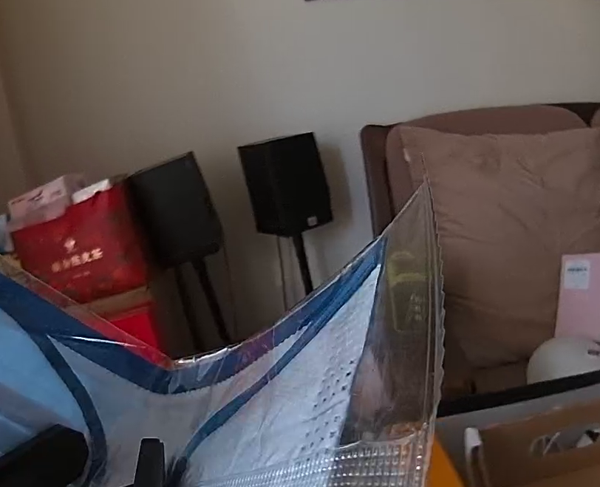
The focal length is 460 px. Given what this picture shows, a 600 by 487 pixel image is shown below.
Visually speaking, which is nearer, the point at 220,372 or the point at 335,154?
the point at 220,372

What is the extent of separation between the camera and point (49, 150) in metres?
1.229

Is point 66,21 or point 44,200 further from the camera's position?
point 66,21

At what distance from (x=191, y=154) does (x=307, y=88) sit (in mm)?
422

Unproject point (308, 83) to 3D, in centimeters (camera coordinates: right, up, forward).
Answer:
(4.3, 43.9, 120.5)

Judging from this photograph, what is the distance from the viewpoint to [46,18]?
1144 mm

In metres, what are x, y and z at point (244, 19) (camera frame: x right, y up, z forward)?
(-0.112, 0.633, 1.172)

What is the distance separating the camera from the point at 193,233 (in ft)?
3.220

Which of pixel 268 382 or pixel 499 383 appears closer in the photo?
pixel 268 382

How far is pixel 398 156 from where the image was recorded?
1060mm

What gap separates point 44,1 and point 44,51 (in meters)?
0.177

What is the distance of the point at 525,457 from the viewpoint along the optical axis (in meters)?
0.303

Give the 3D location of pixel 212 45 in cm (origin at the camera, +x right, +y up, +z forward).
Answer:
(-20.9, 56.4, 118.7)

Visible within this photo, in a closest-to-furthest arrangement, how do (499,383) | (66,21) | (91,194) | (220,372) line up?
(220,372), (499,383), (91,194), (66,21)

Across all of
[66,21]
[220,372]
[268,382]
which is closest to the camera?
[268,382]

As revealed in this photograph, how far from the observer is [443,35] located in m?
1.167

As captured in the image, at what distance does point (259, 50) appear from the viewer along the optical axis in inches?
46.85

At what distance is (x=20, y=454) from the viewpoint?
0.322 ft

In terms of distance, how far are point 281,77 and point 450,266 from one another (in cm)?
66.4

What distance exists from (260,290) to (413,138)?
60.0cm

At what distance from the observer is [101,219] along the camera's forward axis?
33.94 inches

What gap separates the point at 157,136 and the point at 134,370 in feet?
3.911

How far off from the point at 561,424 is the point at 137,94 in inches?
49.34
